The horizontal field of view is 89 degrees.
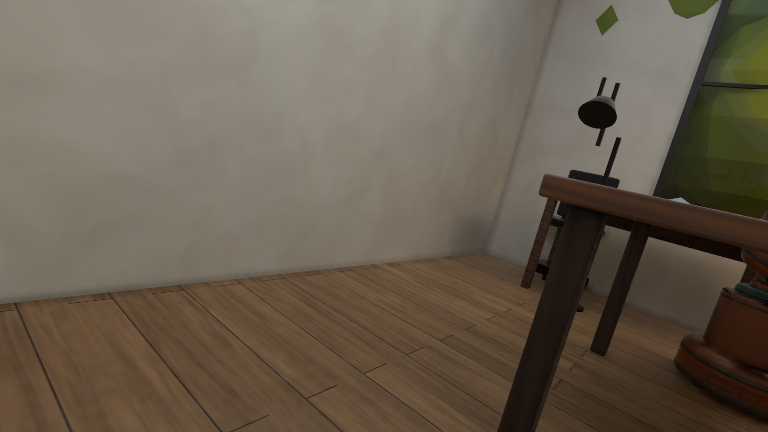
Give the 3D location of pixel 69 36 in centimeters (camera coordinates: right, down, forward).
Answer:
(-88.7, -50.6, 110.1)

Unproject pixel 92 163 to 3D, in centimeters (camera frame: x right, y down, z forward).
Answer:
(-91.5, -16.5, 122.6)

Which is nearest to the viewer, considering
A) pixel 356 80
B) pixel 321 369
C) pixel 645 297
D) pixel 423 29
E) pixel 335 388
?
pixel 335 388

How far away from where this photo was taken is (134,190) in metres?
1.338

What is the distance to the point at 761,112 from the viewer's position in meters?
2.655

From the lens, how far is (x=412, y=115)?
2.376m

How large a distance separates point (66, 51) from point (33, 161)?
0.327 meters

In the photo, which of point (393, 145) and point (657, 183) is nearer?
point (393, 145)

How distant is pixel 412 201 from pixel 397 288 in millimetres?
705

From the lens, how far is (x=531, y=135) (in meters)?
3.597

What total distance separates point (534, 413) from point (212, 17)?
1.555 m

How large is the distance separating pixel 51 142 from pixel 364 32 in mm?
1349

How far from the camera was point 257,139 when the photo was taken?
1635 mm

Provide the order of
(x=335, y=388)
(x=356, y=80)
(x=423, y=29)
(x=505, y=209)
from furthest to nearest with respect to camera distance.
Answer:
(x=505, y=209)
(x=423, y=29)
(x=356, y=80)
(x=335, y=388)

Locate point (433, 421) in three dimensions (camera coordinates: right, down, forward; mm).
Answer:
(141, 585, 1111)

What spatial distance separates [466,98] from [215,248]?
1990 millimetres

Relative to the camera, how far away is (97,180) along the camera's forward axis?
49.18 inches

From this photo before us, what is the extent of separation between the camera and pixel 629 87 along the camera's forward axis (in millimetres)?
3129

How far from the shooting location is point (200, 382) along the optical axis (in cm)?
103.4

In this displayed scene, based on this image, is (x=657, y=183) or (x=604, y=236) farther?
(x=604, y=236)

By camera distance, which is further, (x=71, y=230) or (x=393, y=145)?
(x=393, y=145)

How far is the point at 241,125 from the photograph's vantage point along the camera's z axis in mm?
1564

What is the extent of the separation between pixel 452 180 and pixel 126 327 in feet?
7.515
